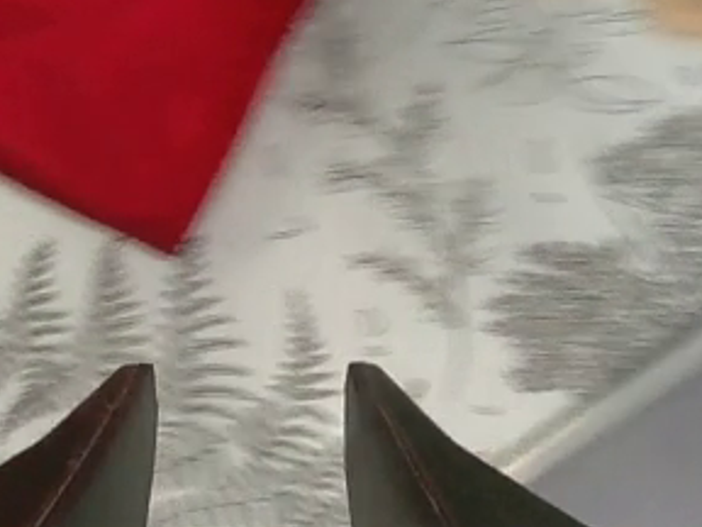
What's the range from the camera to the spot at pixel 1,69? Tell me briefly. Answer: Its depth is about 20.8 centimetres.
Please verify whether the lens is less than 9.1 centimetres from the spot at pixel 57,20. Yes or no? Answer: no
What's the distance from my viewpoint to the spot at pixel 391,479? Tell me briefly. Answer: Roughly 10.1 centimetres from the viewpoint.
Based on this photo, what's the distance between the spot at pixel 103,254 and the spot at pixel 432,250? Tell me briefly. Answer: approx 8.2 centimetres
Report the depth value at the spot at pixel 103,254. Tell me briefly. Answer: 23.4 centimetres from the camera.
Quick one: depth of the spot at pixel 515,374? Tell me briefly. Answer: Maybe 26.1 centimetres.
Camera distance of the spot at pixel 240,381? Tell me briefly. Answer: It's about 25.6 centimetres away.
